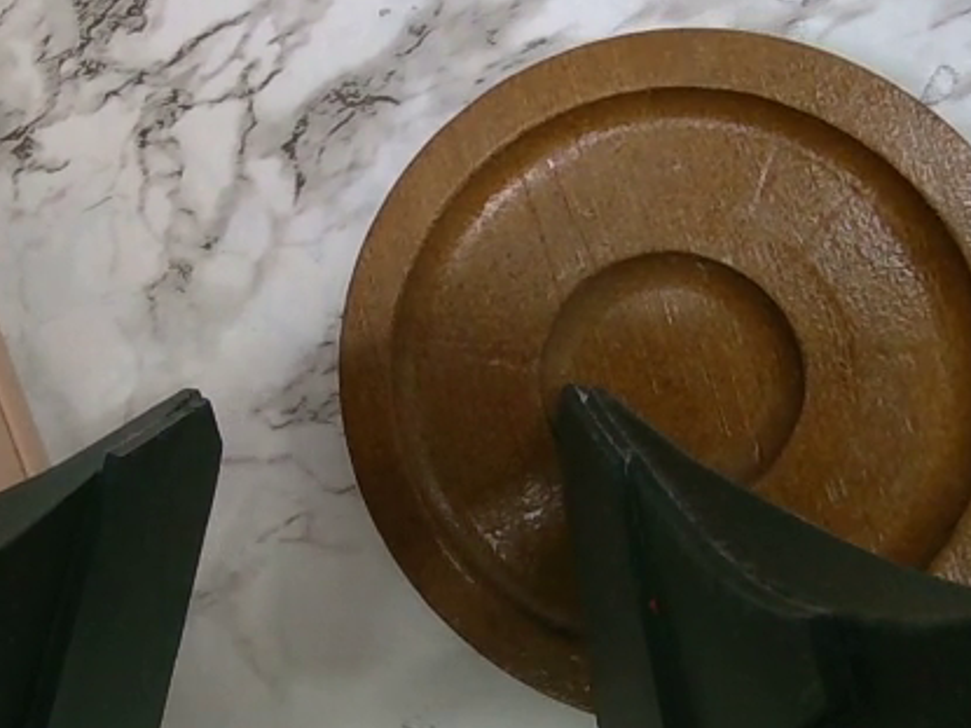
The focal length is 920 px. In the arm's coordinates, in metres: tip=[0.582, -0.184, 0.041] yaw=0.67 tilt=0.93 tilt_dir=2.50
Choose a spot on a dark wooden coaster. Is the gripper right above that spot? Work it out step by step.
Dark wooden coaster: at (719, 228)
Spot straight below the gripper: (394, 404)
Offset right in the picture ≈ 0.052 m
Offset up in the picture ≈ 0.027 m
Picture right, in the arm's axes = (cos(yaw), sin(yaw)) = (cos(0.67), sin(0.67)) = (0.784, 0.621)
Picture up, in the arm's axes = (-sin(yaw), cos(yaw)) = (-0.621, 0.784)
Move = offset right · picture right + offset up · picture up = 0.052 · (0.784, 0.621) + 0.027 · (-0.621, 0.784) = (0.024, 0.053) m
Target = tip + move = (0.582, -0.184) + (0.024, 0.053) = (0.606, -0.131) m
Length of the move = √(0.024² + 0.053²) = 0.058 m
Lined up (within 0.02 m)? 0.058 ≥ 0.02, so no
